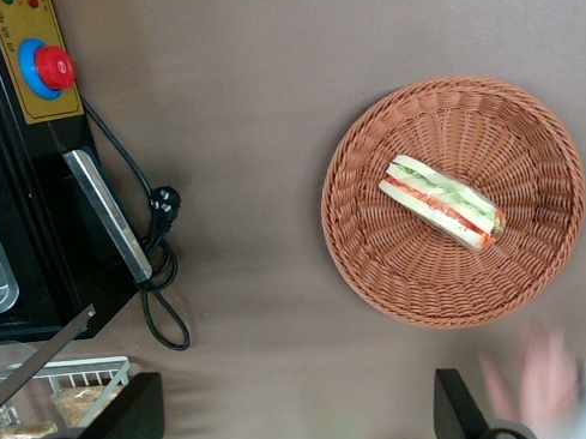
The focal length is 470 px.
- In this picture, how far from the camera is the sandwich at (441,200) (inches)? Return JSON.
- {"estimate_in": 18.9}
- Hey, how wide's the round reddish-brown wicker basket at (521,145) (inches)? Return JSON.
- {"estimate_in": 11.5}
- Let me know the length of the sandwich at (441,200). [inches] Return JSON.
- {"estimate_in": 5.6}
- The sandwich at (441,200) — how wide is it in reality (inches)? Return JSON.
- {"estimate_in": 2.0}
- At what distance from the camera does the red button at (46,67) appear (inches)? Return JSON.
- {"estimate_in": 17.8}
- how far away is the red button at (46,67) from the round reddish-brown wicker basket at (521,145)
[inches] Return JSON.
- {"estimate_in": 20.0}
